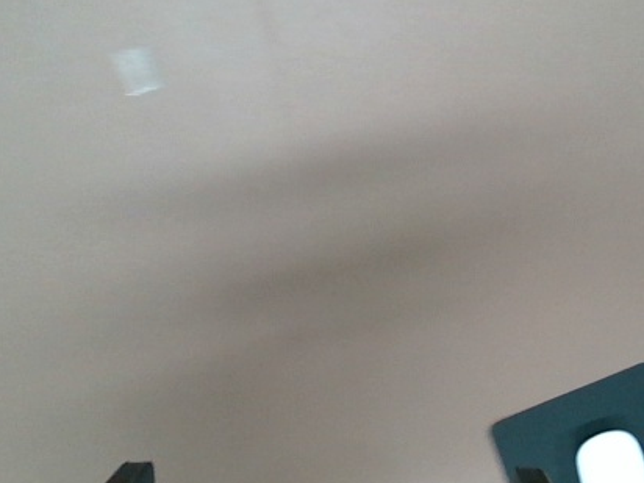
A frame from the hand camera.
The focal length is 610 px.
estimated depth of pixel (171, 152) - 457 millimeters
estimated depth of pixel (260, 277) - 485 millimeters
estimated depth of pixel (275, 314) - 493 millimeters
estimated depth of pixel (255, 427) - 519 millimeters
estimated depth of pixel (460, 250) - 486 millimeters
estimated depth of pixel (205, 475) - 528 millimeters
